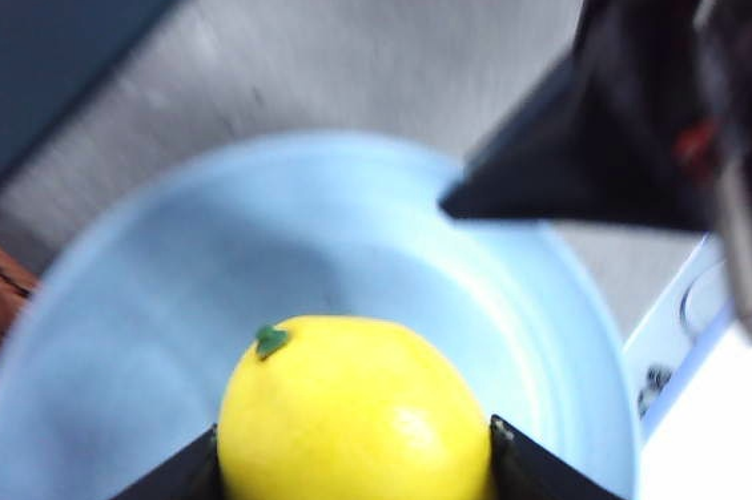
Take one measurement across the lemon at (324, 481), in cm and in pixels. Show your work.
Actual size ≈ 4.9 cm
Edge pixels: (226, 493), (489, 461)
Apparent size = √((489 − 226)² + (493 − 461)²) = 265 px
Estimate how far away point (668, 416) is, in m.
0.35
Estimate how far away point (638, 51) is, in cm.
13.7
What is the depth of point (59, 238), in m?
0.33
